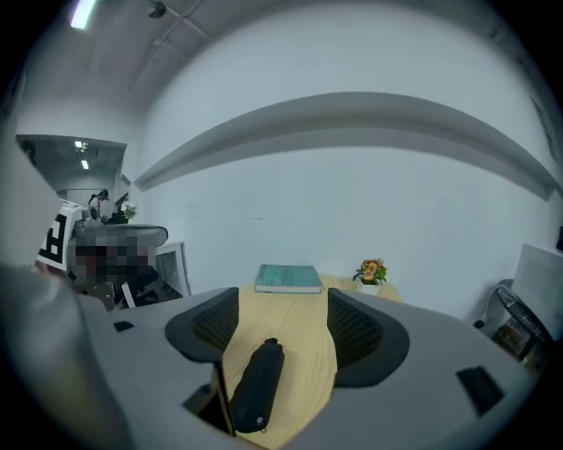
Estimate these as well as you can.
From this vantage point, how far off is the point @ (296, 329)? A rough figure will do. Don't use digits. Twenty-nine centimetres
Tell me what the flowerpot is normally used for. It is normally used to hold a plant or flowers, often as decoration.
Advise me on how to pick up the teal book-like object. Grip it firmly by opposite edges and keep it level so that it doesn't slip or fall open.
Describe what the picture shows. A wide-angle view past two dark gripper fingers shows a light wooden table with a long black pouch, a flat teal book-like object and a small pot of orange flowers, in front of a plain white wall.
Which is closest to the camera between the spot at (260, 294) and the spot at (186, 116)? The spot at (260, 294)
